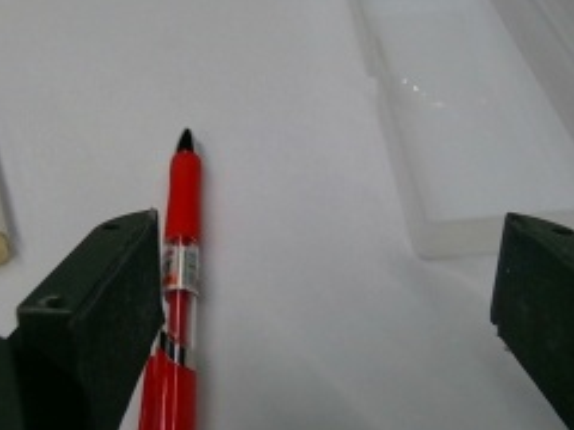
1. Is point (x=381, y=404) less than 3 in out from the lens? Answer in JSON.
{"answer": false}
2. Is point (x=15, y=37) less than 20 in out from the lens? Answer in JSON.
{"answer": true}
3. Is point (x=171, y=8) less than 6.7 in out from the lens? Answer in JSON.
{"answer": false}
